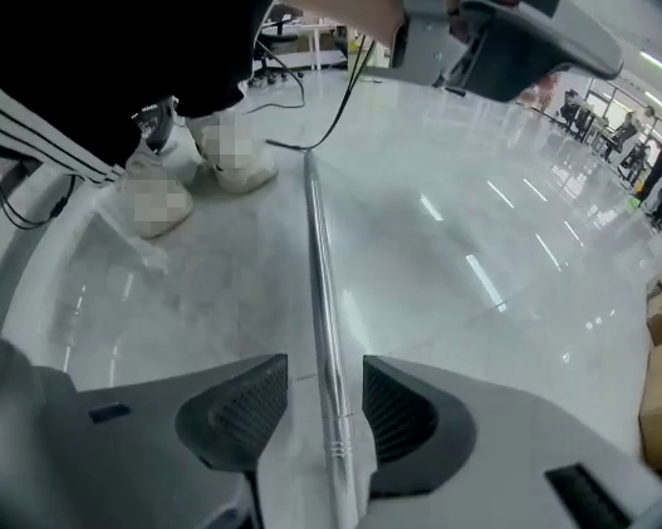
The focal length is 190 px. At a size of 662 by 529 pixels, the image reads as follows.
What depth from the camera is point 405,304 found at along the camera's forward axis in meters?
0.231

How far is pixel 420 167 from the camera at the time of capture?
393 mm

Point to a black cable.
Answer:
(337,121)

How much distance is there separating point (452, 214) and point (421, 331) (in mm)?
232

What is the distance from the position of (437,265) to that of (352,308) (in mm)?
143

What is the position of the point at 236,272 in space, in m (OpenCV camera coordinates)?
(-0.136, 0.012, 0.258)

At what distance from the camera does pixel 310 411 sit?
17.5 cm

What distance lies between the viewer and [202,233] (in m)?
0.300

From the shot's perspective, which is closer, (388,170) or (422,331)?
(422,331)

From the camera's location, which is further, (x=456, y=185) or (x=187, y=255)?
(x=456, y=185)

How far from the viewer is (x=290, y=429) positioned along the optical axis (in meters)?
0.165

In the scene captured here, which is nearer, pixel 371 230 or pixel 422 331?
pixel 422 331

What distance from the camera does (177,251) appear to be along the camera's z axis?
28.1cm

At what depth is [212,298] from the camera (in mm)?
237

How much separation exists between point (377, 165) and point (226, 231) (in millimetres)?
347

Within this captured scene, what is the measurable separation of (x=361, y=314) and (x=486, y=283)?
0.201 metres

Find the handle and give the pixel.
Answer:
(318, 270)

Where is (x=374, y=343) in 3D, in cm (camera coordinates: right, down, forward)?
(5.1, 9.2, 20.9)

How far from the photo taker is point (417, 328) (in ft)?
0.705
